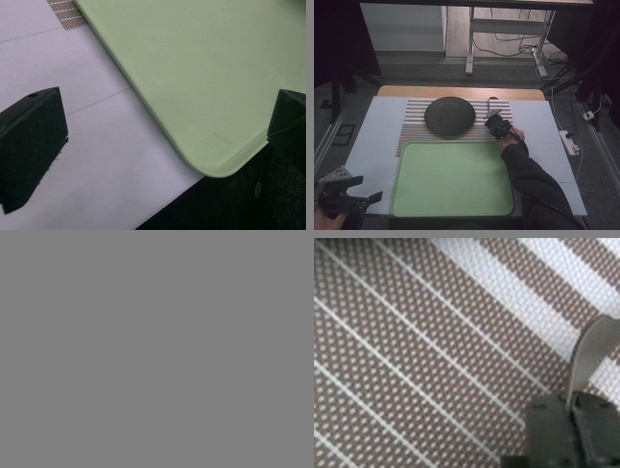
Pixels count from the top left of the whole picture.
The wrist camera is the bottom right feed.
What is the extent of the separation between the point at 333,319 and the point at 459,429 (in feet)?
0.142

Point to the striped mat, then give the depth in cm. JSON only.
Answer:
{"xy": [346, 396], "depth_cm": 11.5}

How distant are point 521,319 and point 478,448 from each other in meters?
0.041

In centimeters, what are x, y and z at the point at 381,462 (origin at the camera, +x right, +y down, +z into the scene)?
(-2.1, 2.7, 11.0)

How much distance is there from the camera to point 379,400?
11.6cm

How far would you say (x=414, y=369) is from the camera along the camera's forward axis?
4.78 inches

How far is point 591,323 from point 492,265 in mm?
37

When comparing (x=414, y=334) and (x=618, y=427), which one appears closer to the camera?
(x=618, y=427)

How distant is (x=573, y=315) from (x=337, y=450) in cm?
7.8

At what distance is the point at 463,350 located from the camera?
0.415 ft

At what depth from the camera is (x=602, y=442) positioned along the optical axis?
82mm

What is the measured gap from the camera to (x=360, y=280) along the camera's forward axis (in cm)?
12.9

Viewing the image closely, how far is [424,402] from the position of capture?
0.118 m

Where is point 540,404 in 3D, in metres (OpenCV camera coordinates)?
(0.019, 0.013, 0.113)

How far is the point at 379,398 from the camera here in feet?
0.383

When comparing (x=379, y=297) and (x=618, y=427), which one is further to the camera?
(x=379, y=297)

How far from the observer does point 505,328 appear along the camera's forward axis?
13.2cm
